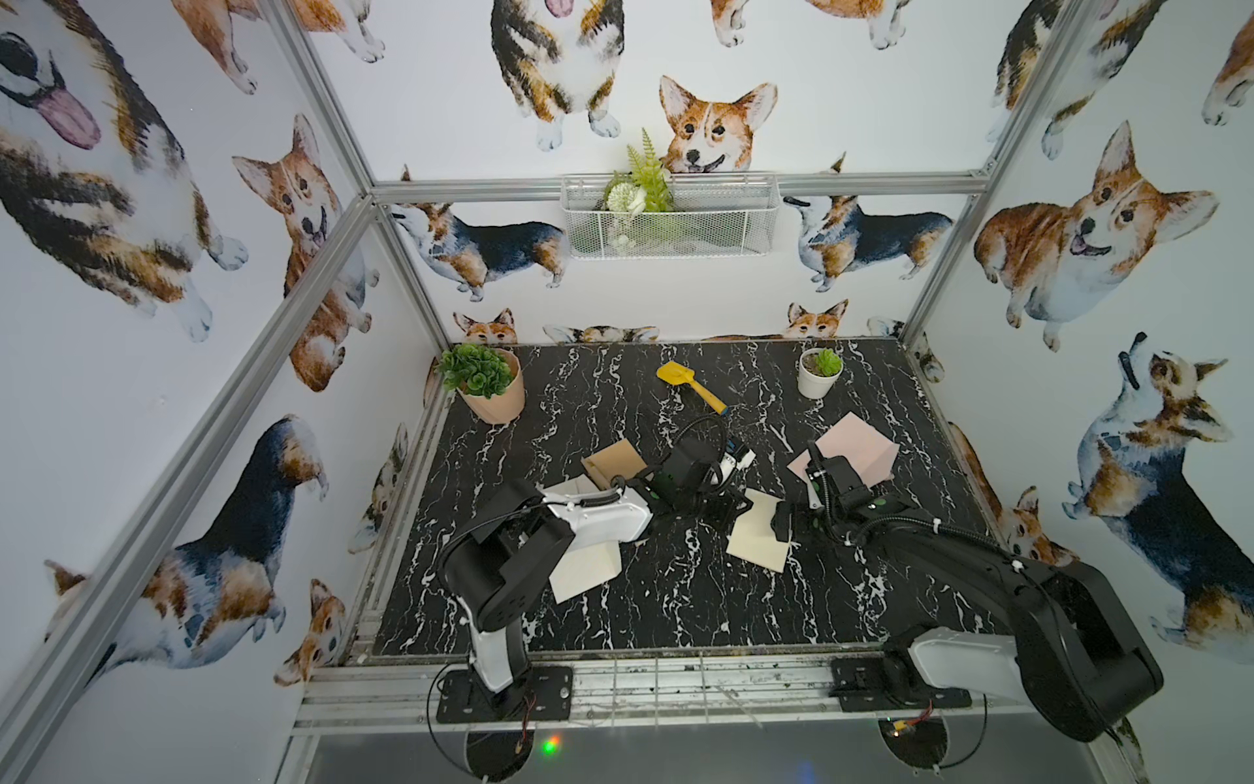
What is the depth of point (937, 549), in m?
0.55
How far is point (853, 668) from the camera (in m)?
0.77
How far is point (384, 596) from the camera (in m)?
0.87
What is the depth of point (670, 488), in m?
0.71
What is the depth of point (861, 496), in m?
0.71
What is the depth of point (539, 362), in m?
1.21
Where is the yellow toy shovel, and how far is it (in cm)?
(675, 374), 115.6 cm
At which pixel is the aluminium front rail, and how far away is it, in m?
(612, 692), 0.763 m
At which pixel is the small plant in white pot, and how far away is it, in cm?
(819, 368), 106.0 cm
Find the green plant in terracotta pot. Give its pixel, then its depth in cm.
(490, 383), 96.2 cm
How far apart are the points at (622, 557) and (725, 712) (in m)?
0.29
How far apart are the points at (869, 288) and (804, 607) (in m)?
0.74
